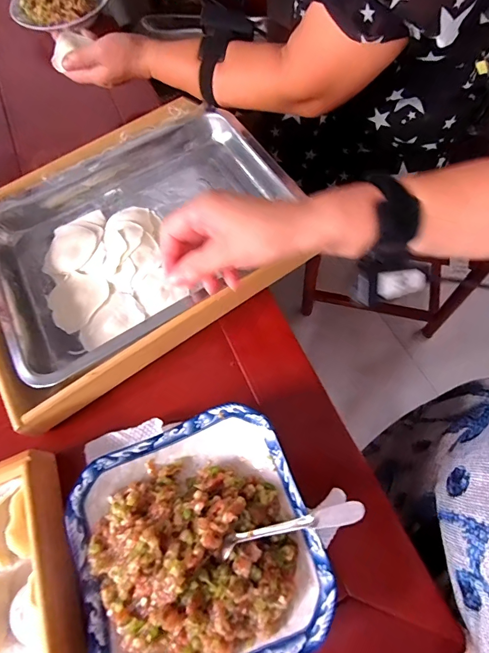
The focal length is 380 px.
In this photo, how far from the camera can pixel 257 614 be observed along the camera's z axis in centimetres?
28.4

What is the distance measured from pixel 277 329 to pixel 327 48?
317mm

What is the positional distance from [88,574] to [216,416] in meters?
0.153

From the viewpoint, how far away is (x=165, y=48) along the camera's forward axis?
1.542 ft

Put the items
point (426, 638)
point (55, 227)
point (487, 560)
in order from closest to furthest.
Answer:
point (487, 560), point (426, 638), point (55, 227)

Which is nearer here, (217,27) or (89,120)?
(217,27)

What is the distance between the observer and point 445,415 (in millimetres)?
443

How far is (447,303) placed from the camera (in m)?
0.980

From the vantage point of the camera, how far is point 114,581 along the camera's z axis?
31.3 centimetres

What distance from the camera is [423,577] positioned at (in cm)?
31.4

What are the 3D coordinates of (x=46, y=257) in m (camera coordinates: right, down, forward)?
(-0.237, -0.084, 0.465)

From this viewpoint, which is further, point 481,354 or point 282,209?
point 481,354

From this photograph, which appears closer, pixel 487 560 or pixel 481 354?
pixel 487 560

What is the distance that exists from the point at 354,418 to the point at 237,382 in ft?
2.674

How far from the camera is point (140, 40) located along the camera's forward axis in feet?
1.567

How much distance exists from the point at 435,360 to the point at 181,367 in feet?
2.929

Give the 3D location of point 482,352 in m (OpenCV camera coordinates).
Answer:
(0.652, 0.069, 1.010)

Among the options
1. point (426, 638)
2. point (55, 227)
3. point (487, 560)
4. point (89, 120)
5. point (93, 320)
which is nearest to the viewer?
point (487, 560)

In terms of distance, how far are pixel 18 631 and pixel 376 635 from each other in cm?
27.8

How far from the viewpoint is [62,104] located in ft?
1.935

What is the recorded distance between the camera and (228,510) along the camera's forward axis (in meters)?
0.306

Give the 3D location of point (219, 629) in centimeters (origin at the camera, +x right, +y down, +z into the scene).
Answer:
(-1.6, 20.8, 27.7)

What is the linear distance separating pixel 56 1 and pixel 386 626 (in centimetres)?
94.0
